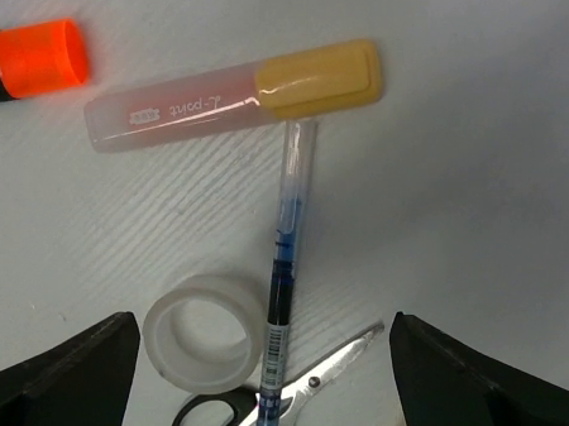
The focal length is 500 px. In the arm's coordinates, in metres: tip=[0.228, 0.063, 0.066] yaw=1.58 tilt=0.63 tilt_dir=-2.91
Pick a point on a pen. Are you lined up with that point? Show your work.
Pen: pixel (285, 273)
Spot straight below the gripper: (286, 272)
Gap right in the picture ≈ -0.001 m
Gap up in the picture ≈ 0.000 m
Picture right, in the arm's axes = (cos(yaw), sin(yaw)) = (cos(1.58), sin(1.58)) = (-0.009, 1.000)
Picture up, in the arm's axes = (-sin(yaw), cos(yaw)) = (-1.000, -0.009)
Move = gap right × picture right + gap up × picture up = -0.001 × (-0.009, 1.000) + 0.000 × (-1.000, -0.009) = (0.000, -0.001) m
New position = tip + move = (0.228, 0.063) + (0.000, -0.001) = (0.228, 0.062) m
Distance to move = √(0.000² + (-0.001)²) = 0.001 m
Lined up (within 0.02 m)? 0.001 < 0.02, so yes
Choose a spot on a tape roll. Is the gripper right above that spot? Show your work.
Tape roll: pixel (200, 328)
Spot straight below the gripper: (286, 272)
Gap right in the picture ≈ -0.040 m
Gap up in the picture ≈ -0.030 m
Picture right, in the arm's axes = (cos(yaw), sin(yaw)) = (cos(1.58), sin(1.58)) = (-0.009, 1.000)
Picture up, in the arm's axes = (-sin(yaw), cos(yaw)) = (-1.000, -0.009)
Move = gap right × picture right + gap up × picture up = -0.040 × (-0.009, 1.000) + (-0.030) × (-1.000, -0.009) = (0.030, -0.040) m
New position = tip + move = (0.228, 0.063) + (0.030, -0.040) = (0.258, 0.023) m
Distance to move = √(0.030² + (-0.040)²) = 0.050 m
Lined up (within 0.02 m)? 0.050 ≥ 0.02, so no
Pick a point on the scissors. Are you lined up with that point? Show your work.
Scissors: pixel (328, 365)
Spot straight below the gripper: (286, 272)
Gap right in the picture ≈ 0.018 m
Gap up in the picture ≈ -0.044 m
Picture right, in the arm's axes = (cos(yaw), sin(yaw)) = (cos(1.58), sin(1.58)) = (-0.009, 1.000)
Picture up, in the arm's axes = (-sin(yaw), cos(yaw)) = (-1.000, -0.009)
Move = gap right × picture right + gap up × picture up = 0.018 × (-0.009, 1.000) + (-0.044) × (-1.000, -0.009) = (0.044, 0.018) m
New position = tip + move = (0.228, 0.063) + (0.044, 0.018) = (0.272, 0.081) m
Distance to move = √(0.044² + 0.018²) = 0.048 m
Lined up (within 0.02 m)? 0.048 ≥ 0.02, so no
